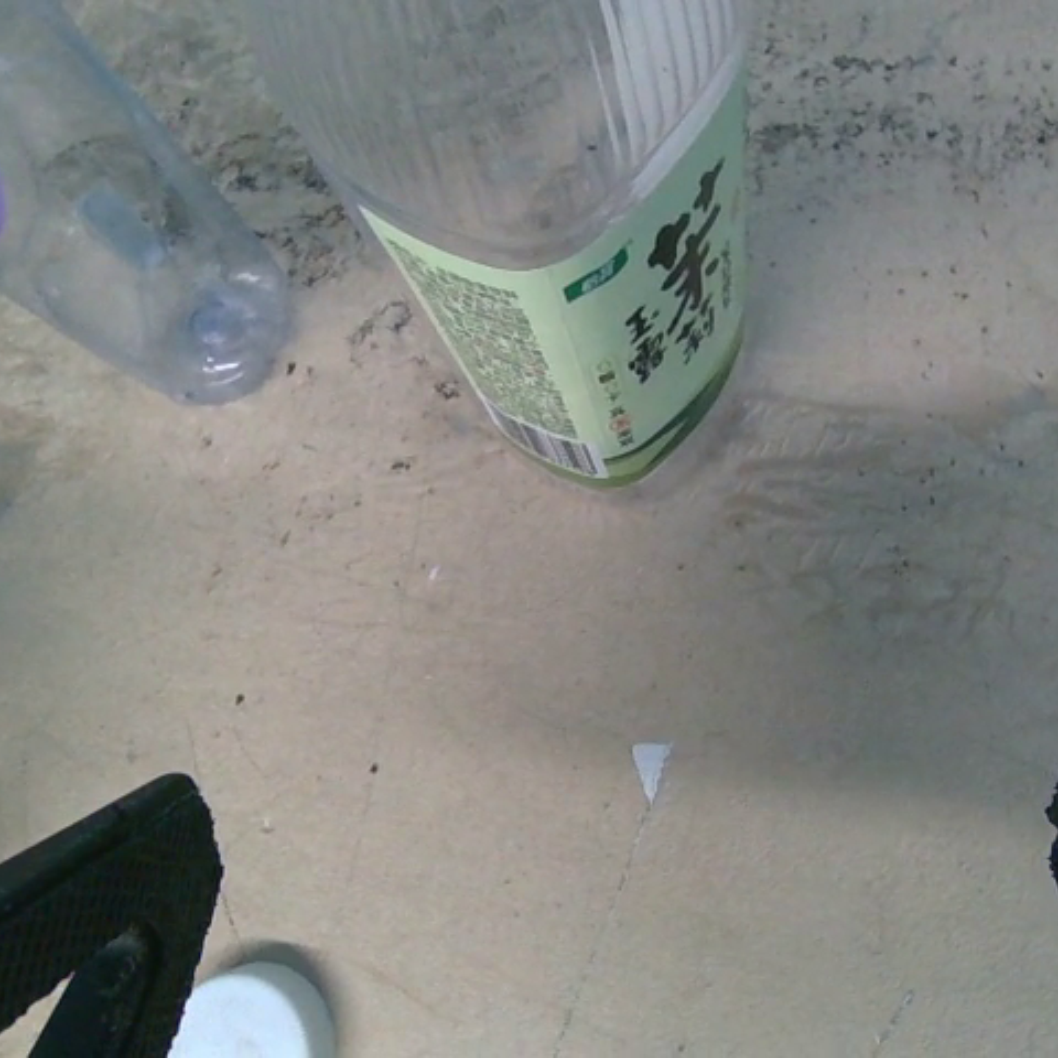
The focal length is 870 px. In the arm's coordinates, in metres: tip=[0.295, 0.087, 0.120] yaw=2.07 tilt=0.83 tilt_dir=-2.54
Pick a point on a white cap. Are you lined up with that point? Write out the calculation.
White cap: at (261, 1012)
Going straight down, the gripper lands at: (689, 824)
Offset right in the image ~ -0.098 m
Offset up in the image ~ -0.041 m
Image right, in the arm's axes = (cos(yaw), sin(yaw)) = (cos(2.07), sin(2.07)) = (-0.479, 0.878)
Image up, in the arm's axes = (-sin(yaw), cos(yaw)) = (-0.878, -0.479)
Move = offset right * image right + offset up * image up = -0.098 * (-0.479, 0.878) + (-0.041) * (-0.878, -0.479) = (0.083, -0.066) m
Target = tip + move = (0.295, 0.087) + (0.083, -0.066) = (0.378, 0.021) m
Length of the move = sqrt(0.083**2 + (-0.066)**2) = 0.106 m
Lined up (within 0.02 m)? 0.106 >= 0.02, so no
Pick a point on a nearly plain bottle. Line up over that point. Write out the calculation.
Nearly plain bottle: at (60, 192)
Going straight down, the gripper lands at: (689, 824)
Offset right in the image ~ -0.121 m
Offset up in the image ~ 0.122 m
Image right, in the arm's axes = (cos(yaw), sin(yaw)) = (cos(2.07), sin(2.07)) = (-0.479, 0.878)
Image up, in the arm's axes = (-sin(yaw), cos(yaw)) = (-0.878, -0.479)
Move = offset right * image right + offset up * image up = -0.121 * (-0.479, 0.878) + 0.122 * (-0.878, -0.479) = (-0.049, -0.165) m
Target = tip + move = (0.295, 0.087) + (-0.049, -0.165) = (0.246, -0.078) m
Length of the move = sqrt((-0.049)**2 + (-0.165)**2) = 0.172 m
Lined up already (within 0.02 m)? 0.172 >= 0.02, so no
